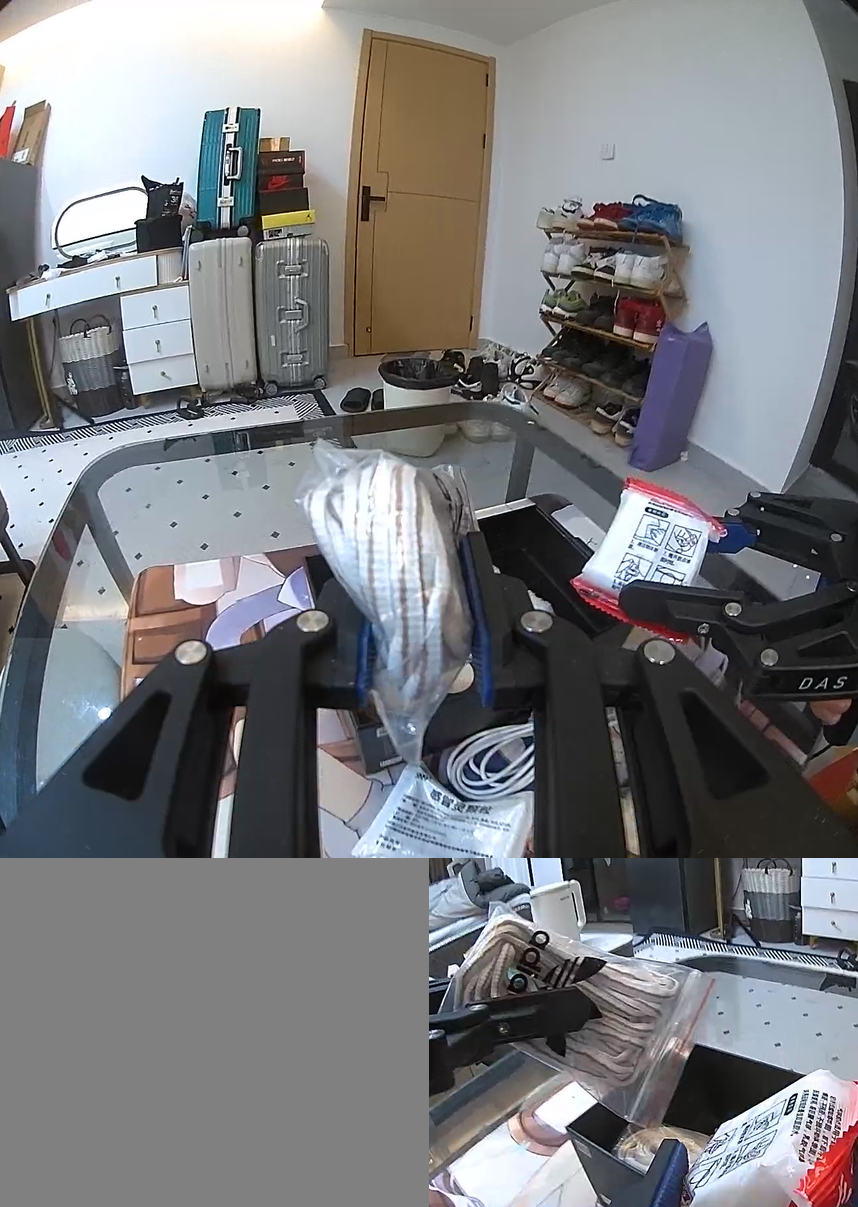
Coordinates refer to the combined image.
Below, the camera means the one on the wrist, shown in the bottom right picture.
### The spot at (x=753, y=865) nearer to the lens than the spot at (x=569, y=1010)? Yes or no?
No

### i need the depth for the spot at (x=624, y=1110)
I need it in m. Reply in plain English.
The camera is 0.19 m from the spot at (x=624, y=1110).

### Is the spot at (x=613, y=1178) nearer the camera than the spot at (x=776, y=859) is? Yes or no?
Yes

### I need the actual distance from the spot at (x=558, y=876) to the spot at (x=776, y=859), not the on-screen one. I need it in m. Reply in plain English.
Around 1.92 m.

